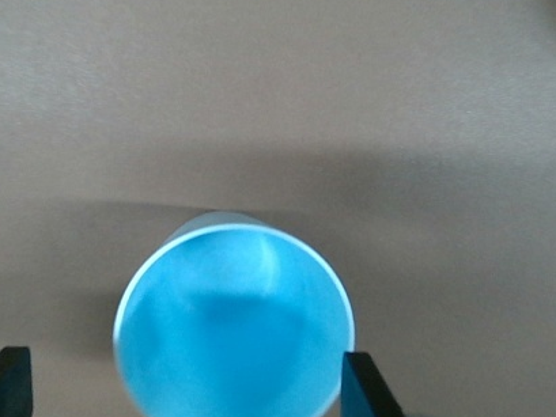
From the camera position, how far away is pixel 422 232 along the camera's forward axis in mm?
263

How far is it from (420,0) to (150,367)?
0.647ft

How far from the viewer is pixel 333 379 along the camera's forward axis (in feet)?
0.593

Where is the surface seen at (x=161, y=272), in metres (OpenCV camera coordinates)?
(-0.054, 0.029, 0.241)

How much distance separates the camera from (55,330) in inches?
9.52

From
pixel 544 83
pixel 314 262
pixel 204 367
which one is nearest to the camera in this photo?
pixel 314 262

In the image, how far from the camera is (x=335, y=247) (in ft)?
0.843

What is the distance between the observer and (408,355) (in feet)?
0.892

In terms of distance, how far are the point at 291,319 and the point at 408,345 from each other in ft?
0.238

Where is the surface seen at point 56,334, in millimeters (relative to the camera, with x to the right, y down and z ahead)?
(-105, 60, 242)

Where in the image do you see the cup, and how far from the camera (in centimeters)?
[233, 338], 24.4 centimeters

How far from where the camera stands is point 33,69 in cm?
22.1

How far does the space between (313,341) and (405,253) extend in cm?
7.9

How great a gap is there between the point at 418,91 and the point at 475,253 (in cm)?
8.4

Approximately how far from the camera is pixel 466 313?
273 millimetres

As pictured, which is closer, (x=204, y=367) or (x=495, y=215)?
(x=204, y=367)

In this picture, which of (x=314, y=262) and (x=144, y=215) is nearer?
(x=314, y=262)

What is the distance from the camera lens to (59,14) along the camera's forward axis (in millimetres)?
219
